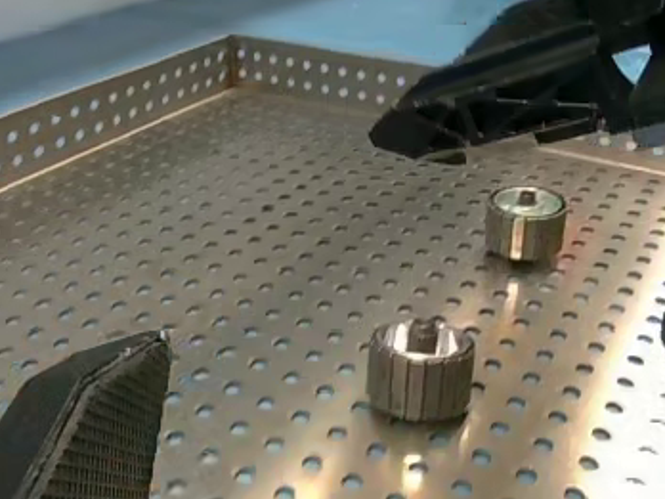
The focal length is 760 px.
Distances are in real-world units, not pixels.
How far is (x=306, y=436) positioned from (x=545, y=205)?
0.503 feet

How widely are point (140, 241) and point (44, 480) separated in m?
0.29

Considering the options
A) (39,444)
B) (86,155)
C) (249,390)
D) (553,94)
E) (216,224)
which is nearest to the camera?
(39,444)

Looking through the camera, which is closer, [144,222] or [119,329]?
[119,329]

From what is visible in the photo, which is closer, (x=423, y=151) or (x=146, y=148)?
(x=423, y=151)

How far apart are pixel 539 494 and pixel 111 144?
0.32 m

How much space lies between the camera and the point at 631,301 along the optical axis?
30.2 cm

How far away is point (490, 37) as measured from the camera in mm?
224

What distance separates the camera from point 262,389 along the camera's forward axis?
263 millimetres

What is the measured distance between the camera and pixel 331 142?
446 millimetres

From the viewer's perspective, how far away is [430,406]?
0.24m

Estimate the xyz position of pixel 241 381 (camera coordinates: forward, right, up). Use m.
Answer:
(0.267, -0.032, -0.047)

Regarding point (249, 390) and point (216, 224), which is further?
point (216, 224)

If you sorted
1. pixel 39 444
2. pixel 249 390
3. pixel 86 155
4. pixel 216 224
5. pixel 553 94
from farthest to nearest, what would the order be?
pixel 86 155 → pixel 216 224 → pixel 249 390 → pixel 553 94 → pixel 39 444

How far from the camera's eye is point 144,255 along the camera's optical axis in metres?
0.34

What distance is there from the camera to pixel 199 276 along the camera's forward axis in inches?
12.72

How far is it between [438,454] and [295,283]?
0.350 feet

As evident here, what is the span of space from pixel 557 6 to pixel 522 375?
0.12 meters

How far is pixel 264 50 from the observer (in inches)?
20.45

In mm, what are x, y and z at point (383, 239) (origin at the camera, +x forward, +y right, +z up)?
(347, 23, 4)

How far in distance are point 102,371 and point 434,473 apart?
0.16 metres

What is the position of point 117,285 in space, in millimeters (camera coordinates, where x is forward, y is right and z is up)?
(321, -91, -16)

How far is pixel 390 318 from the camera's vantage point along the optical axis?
0.968 ft
